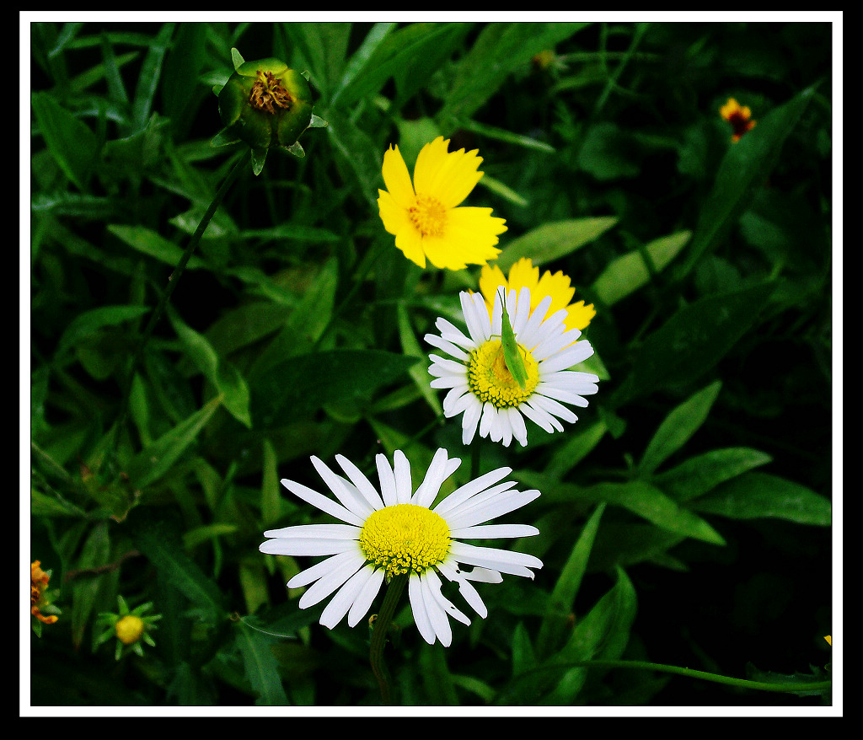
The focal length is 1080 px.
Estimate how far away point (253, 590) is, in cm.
30.3
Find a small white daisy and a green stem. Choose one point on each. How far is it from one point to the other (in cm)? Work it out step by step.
Small white daisy: at (404, 539), depth ≈ 20.6 cm
Green stem: at (689, 673), depth ≈ 21.5 cm
Difference across the image ≈ 6.3 cm
Depth difference = 21.5 − 20.6 = 0.9 cm
Distance = √(difference across the image² + depth difference²) = √(6.3² + 0.9²) = 6.4 cm
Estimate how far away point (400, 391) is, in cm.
33.1
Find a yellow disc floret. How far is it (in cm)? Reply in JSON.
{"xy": [404, 538], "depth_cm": 20.7}
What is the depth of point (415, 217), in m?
0.253
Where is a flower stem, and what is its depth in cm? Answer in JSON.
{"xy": [169, 290], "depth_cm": 22.7}
